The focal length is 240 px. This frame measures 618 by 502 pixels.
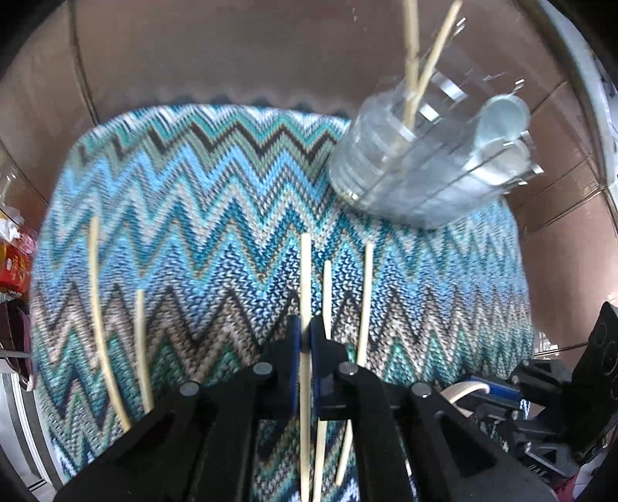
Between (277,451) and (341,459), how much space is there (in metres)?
0.048

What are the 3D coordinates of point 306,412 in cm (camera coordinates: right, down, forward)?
(0.0, 9.7, 12.8)

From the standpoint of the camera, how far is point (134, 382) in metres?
0.110

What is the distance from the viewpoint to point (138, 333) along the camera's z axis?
0.398ft

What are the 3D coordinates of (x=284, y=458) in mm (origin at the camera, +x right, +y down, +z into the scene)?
(-15, 136, 119)

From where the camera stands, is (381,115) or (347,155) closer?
(381,115)

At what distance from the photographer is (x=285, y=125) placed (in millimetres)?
211

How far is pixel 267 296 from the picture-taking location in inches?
6.09

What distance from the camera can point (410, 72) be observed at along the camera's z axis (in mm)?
92

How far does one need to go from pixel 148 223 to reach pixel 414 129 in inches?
7.40

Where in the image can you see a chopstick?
(305, 278)

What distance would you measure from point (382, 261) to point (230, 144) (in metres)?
0.166

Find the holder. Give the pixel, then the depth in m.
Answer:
(417, 178), 0.140 m

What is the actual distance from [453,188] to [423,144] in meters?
0.052

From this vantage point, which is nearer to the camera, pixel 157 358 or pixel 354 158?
pixel 157 358

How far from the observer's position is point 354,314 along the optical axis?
16.6cm

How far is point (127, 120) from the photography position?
0.546 ft

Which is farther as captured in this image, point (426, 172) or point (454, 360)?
point (454, 360)

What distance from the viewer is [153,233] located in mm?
145
